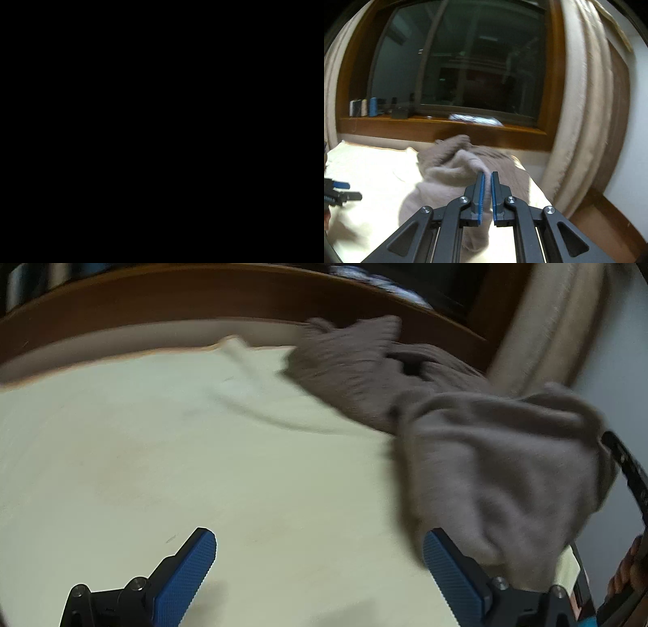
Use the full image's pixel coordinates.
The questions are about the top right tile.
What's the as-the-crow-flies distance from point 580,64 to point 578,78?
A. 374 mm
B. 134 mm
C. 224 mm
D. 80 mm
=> D
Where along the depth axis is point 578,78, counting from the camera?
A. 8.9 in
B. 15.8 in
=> B
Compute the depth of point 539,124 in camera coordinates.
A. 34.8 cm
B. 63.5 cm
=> B
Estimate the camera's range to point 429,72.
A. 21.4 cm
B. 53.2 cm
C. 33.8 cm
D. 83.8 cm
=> B
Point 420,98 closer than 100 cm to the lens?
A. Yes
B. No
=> A
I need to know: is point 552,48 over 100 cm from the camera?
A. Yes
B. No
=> B
